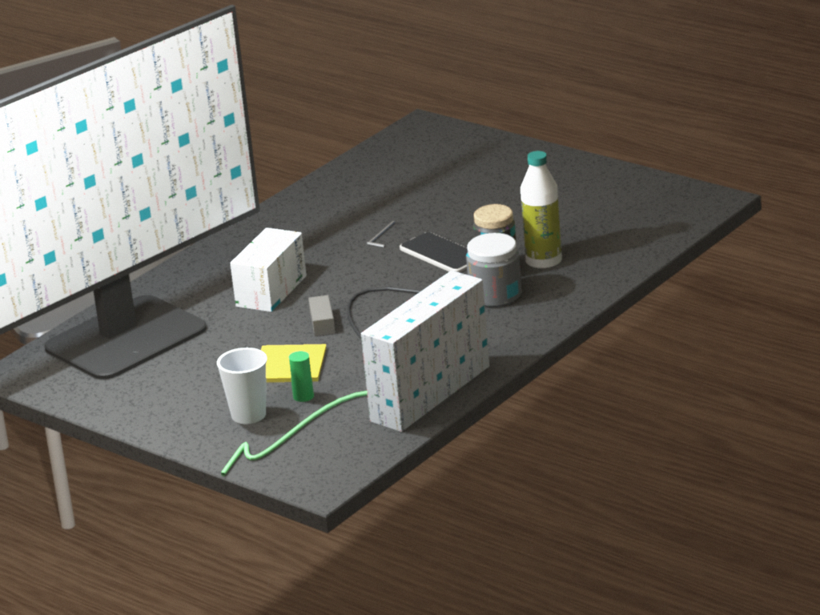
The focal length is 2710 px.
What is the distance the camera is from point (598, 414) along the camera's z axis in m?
5.791

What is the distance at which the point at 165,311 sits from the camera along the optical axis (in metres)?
4.341

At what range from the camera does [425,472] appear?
222.10 inches

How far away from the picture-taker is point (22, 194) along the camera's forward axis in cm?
405.3

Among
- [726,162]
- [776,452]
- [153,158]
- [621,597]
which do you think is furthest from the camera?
[726,162]

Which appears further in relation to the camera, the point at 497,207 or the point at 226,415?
the point at 497,207

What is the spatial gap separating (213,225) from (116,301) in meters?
0.207

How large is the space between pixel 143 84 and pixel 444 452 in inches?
69.06

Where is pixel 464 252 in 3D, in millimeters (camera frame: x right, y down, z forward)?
(90, -90, 4438)

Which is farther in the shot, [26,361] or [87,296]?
[87,296]

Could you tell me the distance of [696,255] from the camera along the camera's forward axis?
4429mm

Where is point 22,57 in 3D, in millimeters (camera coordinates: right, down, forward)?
(-1115, -720, 7791)

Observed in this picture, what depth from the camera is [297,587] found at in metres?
5.310

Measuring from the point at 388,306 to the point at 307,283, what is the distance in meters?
0.167

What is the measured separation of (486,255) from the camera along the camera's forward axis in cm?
423.9

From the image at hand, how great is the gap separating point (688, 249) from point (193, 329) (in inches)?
32.12

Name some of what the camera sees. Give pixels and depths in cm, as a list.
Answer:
- box (425, 350): 397.1 cm

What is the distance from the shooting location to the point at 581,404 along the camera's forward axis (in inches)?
229.60
